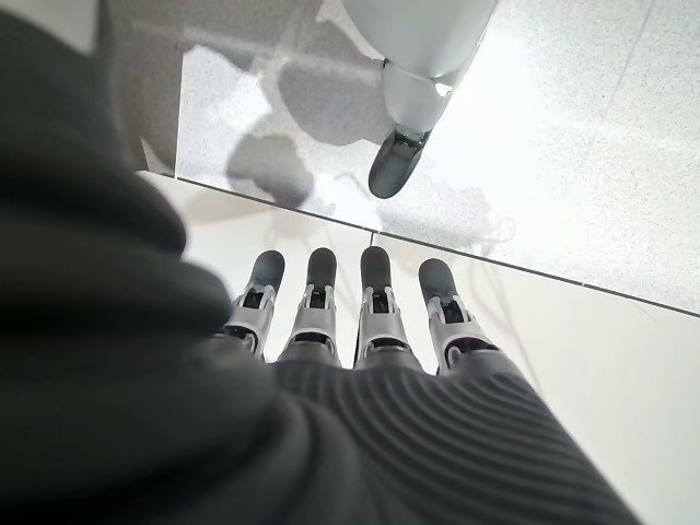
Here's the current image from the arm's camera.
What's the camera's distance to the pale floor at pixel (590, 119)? roughly 490 millimeters
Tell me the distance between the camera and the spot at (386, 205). roughly 579 millimeters
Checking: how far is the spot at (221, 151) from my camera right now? roughly 593 millimeters
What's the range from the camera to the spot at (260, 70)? roughly 541 millimeters
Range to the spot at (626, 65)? roughly 458 millimeters
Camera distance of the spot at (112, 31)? roughly 557 millimeters
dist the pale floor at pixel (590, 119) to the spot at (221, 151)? roughly 596 millimeters
